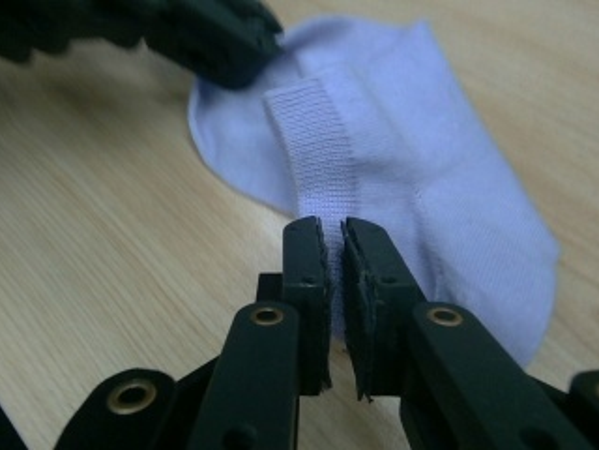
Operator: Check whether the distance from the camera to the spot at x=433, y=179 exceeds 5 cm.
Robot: yes
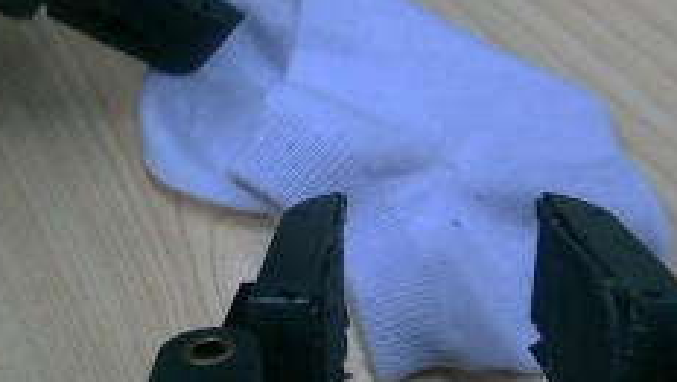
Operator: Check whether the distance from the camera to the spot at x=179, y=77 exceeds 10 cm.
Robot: yes
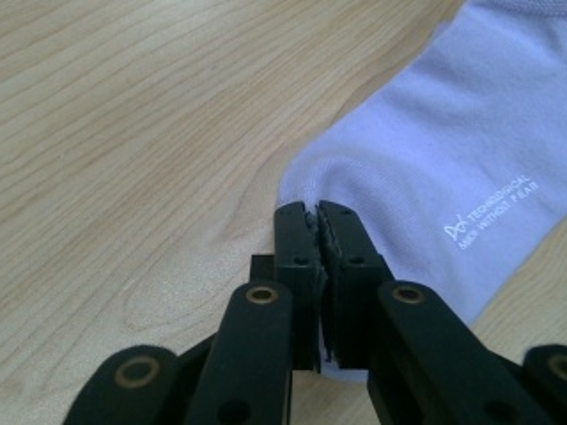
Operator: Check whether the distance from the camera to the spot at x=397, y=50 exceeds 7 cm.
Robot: yes
